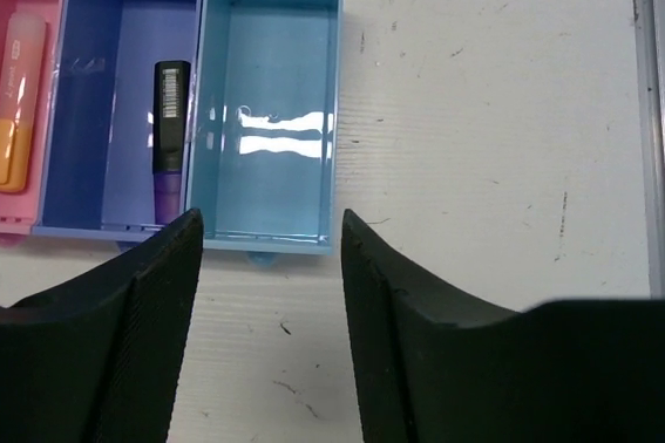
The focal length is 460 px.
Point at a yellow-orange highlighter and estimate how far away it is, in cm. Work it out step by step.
Location: (6, 167)
Edges: (2, 191), (31, 15)
Size in the image = sqrt((31 - 2)**2 + (191 - 15)**2) = 178 px
Actual size ~ 11.8 cm
Depth = focal length * actual size / size in the image = 460 * 11.8 / 178 = 30.5 cm
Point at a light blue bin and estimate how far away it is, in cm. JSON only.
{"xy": [267, 84], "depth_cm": 30.5}
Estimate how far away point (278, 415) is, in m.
0.282
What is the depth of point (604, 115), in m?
0.302
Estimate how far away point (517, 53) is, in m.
0.308
